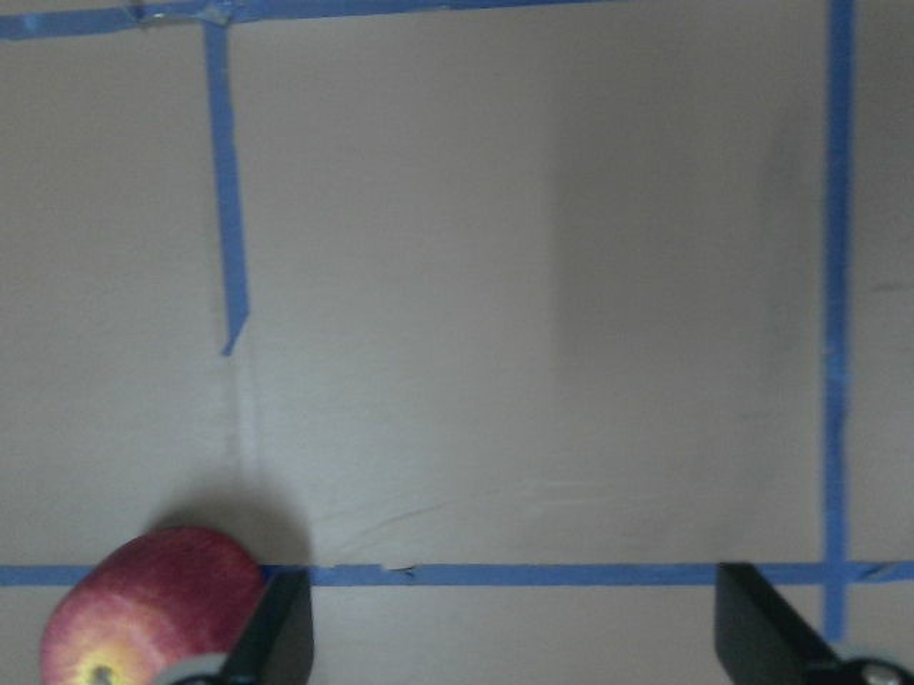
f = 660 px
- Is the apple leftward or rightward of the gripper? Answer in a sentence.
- Relative to my fingers, the apple is on my left.
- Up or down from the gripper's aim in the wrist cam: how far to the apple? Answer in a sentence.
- To line the gripper up with the apple in its own frame, it must move 4.9 cm down.
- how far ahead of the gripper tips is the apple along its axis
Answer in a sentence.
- In the gripper's forward direction, the gap from the tips to the apple measures 8.7 cm.
